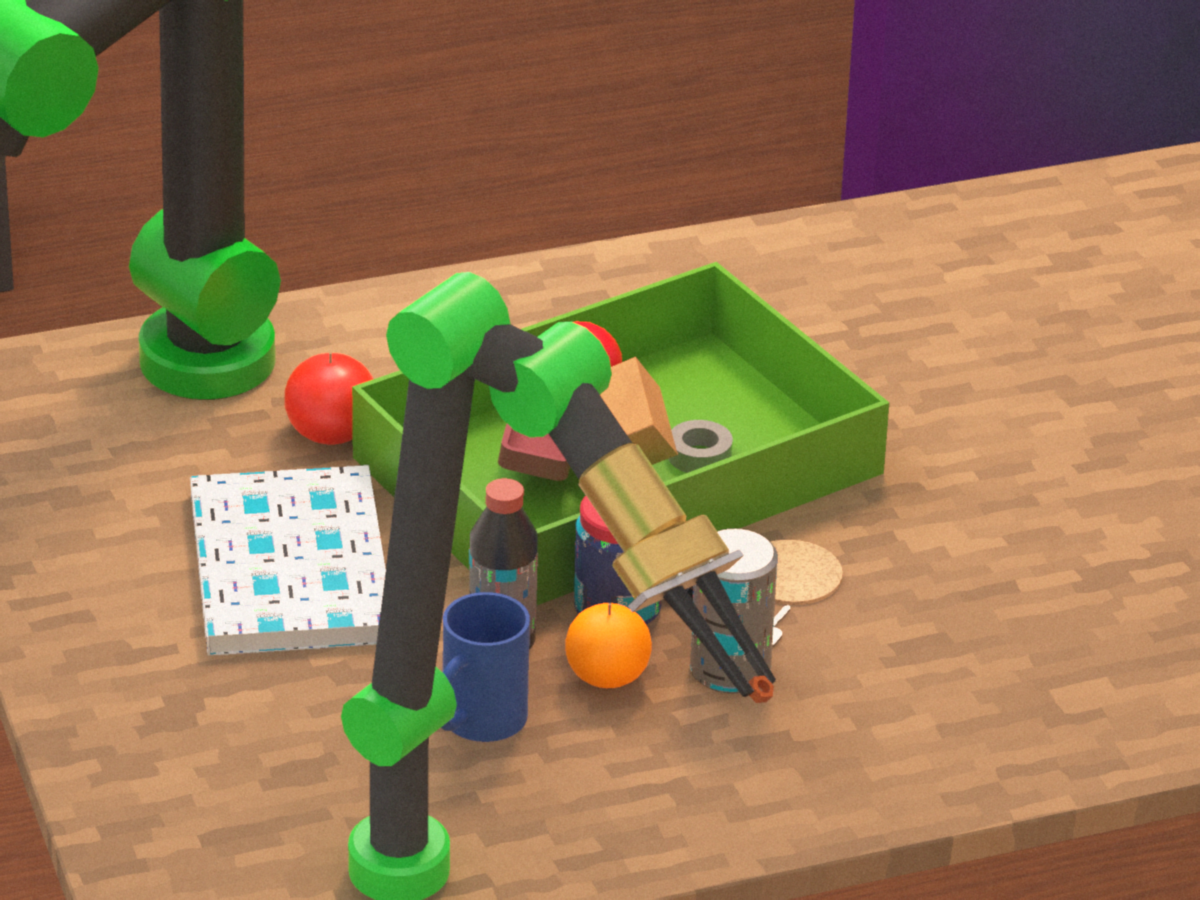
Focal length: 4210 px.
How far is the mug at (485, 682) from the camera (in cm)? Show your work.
Actual span ~ 11.8 cm
Edge pixels: (484, 741), (487, 592)
Span in pixels = sqrt((487 - 484)**2 + (741 - 592)**2) = 149 px
Distance = focal length * actual span / span in pixels = 4210 * 11.8 / 149 = 333.4 cm
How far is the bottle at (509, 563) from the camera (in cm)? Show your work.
Actual span ~ 5.3 cm
Edge pixels: (470, 562), (536, 564)
Span in pixels = sqrt((536 - 470)**2 + (564 - 562)**2) = 66 px
Distance = focal length * actual span / span in pixels = 4210 * 5.3 / 66 = 338.1 cm
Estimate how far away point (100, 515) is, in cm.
357.1
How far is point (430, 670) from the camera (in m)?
3.072
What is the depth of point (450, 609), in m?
3.320
